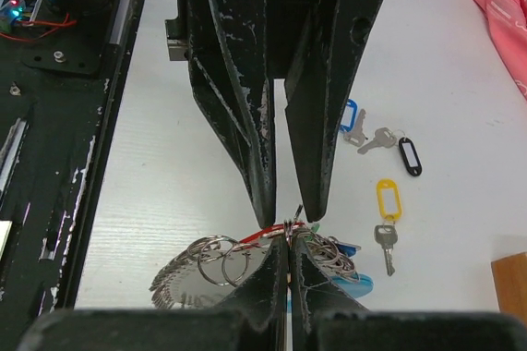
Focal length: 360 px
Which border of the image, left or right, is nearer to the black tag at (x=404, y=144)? Right
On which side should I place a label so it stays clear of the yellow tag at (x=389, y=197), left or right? Left
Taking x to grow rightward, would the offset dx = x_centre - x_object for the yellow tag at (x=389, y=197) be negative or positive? Negative
